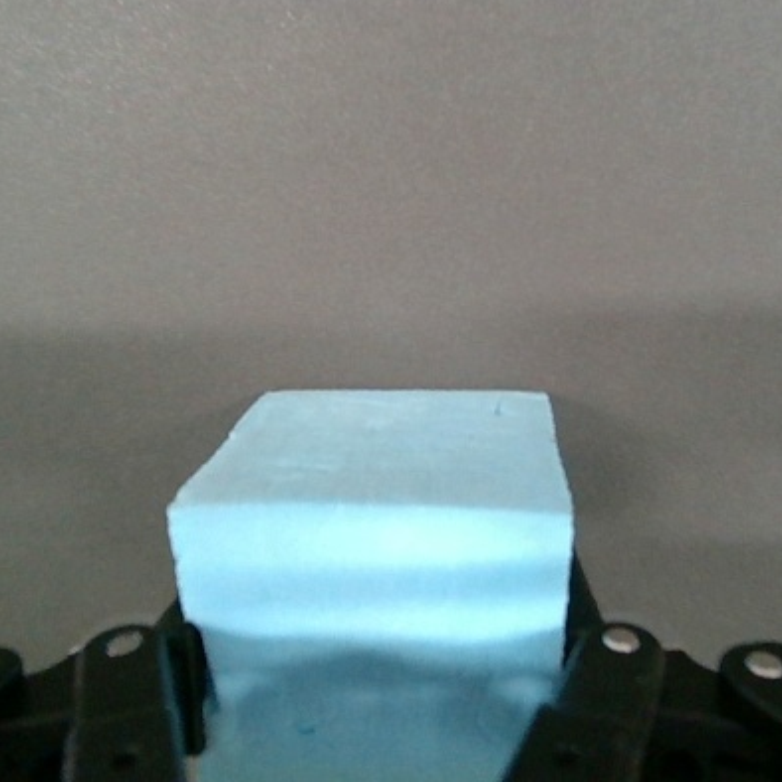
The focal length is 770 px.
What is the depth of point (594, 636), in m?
0.12
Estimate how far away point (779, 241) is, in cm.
16.1
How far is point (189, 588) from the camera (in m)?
0.12
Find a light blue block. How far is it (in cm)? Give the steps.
Position in the image: (374, 542)
Opposite edges: (179, 586), (566, 586)
Span in pixels = 566 - 179 = 387 px
True span ~ 6.0 cm
Distance from the camera = focal length * true span / span in pixels = 770 * 6.0 / 387 = 11.9 cm
